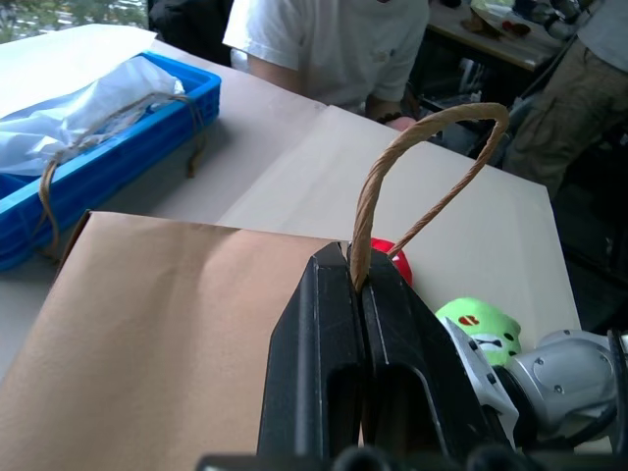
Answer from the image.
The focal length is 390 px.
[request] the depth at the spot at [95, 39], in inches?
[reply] 16.1 in
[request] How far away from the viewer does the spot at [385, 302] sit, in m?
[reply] 0.069 m
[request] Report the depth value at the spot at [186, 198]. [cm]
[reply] 40.8 cm
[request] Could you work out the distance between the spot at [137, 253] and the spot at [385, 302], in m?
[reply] 0.122 m
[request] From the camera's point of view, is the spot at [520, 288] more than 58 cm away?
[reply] no
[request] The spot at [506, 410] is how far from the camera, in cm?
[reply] 21.0 cm
